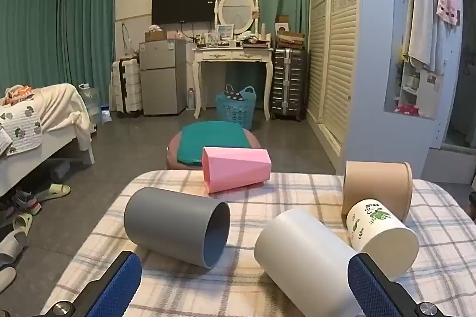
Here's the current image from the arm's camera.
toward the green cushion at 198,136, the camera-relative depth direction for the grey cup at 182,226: farther
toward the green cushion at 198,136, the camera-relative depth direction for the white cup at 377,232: farther
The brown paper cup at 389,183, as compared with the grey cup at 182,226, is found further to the right in the image.
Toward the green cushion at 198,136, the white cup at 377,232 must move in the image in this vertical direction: up.
